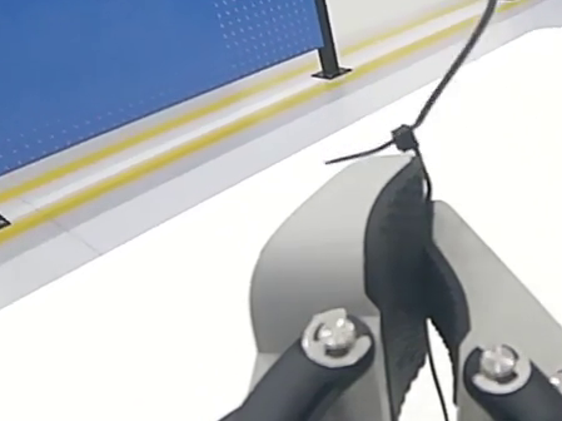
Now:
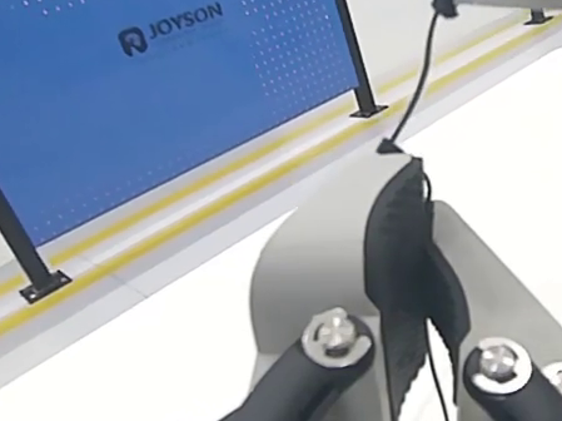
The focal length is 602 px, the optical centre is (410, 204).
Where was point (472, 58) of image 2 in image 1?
[440, 27]
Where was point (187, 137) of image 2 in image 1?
[142, 84]
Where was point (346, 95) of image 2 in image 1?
[309, 54]
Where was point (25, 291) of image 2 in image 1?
out of view
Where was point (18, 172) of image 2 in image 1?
out of view
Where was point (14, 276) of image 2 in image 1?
out of view
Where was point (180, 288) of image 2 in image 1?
[142, 242]
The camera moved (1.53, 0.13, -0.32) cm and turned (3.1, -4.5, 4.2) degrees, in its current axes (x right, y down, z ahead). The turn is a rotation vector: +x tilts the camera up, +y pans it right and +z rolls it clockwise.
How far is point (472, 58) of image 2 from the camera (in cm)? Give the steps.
Match in image 1: (440, 27)
Lens distortion: small
Without the rotation = (440, 27) rotated by (-3.1, 4.5, -4.2) degrees = (475, 57)
Shift in x = 475 − 472 = 3 px, too small to triangulate
Estimated depth ≈ 308.8 cm
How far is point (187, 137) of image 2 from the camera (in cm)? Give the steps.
Match in image 1: (142, 84)
Lens distortion: too large to triangulate
Estimated depth ≈ 216.1 cm
